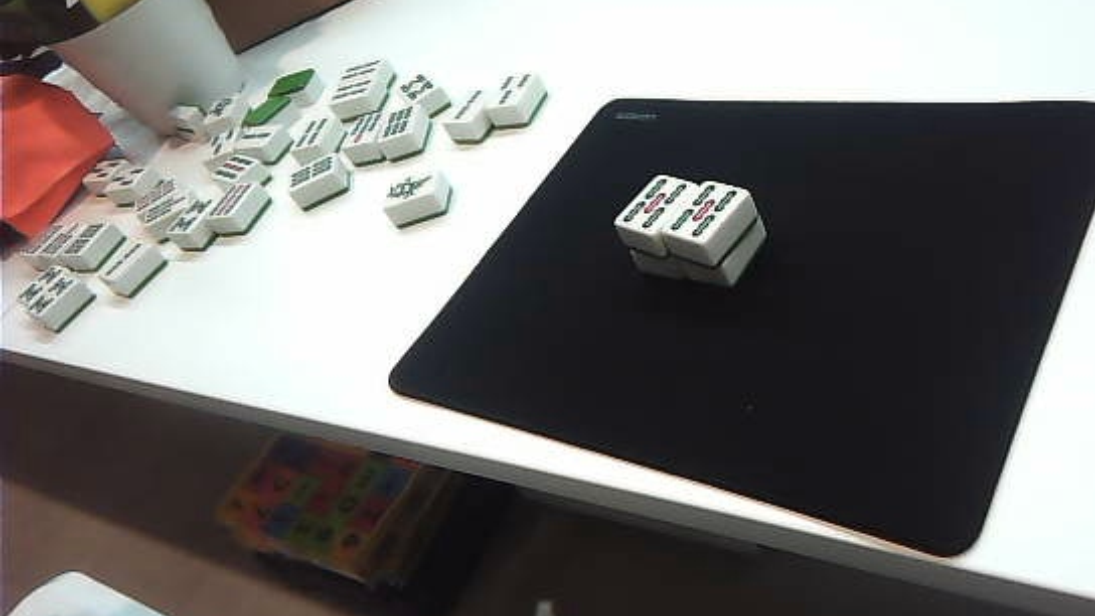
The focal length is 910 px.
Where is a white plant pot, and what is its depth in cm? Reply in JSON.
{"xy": [164, 55], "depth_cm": 92.5}
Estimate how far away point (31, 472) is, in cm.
205.2
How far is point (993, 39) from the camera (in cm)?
59.0
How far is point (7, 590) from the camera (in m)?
1.80
